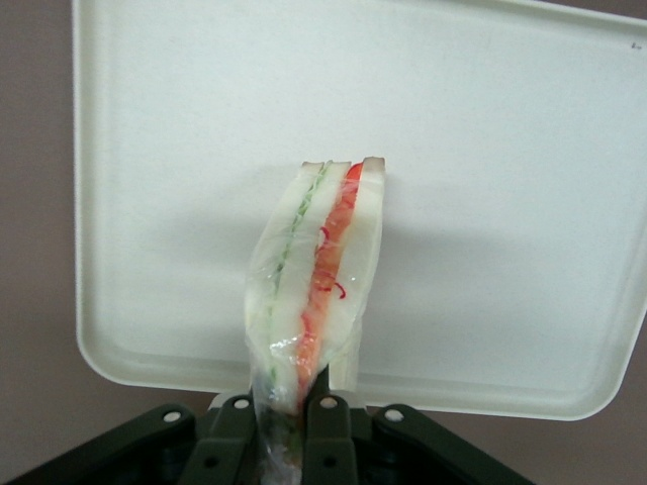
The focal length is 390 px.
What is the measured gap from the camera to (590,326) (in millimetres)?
285

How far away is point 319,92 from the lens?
235mm

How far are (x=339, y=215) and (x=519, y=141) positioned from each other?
154mm

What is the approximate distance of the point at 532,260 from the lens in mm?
270

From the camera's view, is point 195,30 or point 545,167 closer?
point 195,30

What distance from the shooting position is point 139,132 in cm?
23.4

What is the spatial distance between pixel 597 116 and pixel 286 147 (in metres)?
0.200

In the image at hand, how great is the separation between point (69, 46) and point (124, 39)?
0.032 m

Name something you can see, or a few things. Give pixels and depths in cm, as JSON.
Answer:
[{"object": "sandwich", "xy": [318, 274], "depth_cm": 15.1}, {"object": "tray", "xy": [485, 152], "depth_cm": 25.0}]

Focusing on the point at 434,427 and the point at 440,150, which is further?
the point at 440,150

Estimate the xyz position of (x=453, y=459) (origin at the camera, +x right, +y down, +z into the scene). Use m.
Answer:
(0.030, 0.050, 0.092)

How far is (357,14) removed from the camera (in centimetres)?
22.6

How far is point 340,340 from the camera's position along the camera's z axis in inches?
5.71

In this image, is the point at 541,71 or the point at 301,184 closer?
the point at 301,184

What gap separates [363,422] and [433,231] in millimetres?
170

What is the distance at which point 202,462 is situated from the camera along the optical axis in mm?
86

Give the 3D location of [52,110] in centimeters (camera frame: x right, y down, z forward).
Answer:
(-16.2, -8.1, 23.0)

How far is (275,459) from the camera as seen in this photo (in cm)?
12.5
